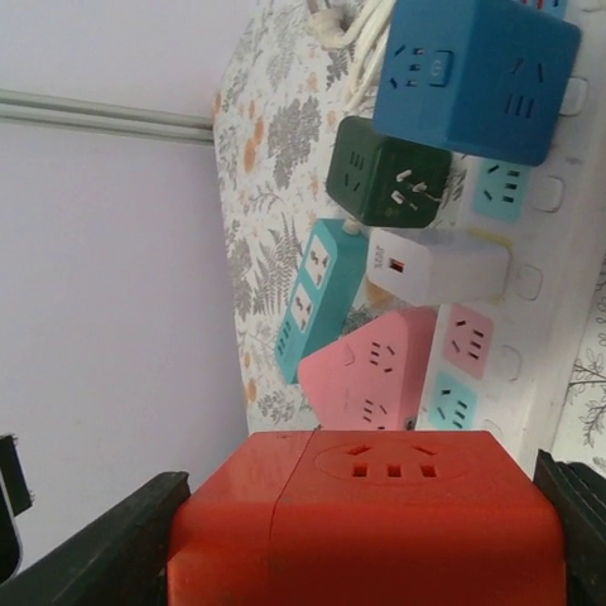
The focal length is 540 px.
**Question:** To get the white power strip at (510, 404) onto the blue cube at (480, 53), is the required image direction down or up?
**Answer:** Up

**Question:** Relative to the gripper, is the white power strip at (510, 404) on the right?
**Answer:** Yep

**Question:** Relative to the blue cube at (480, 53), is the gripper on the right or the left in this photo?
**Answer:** Left

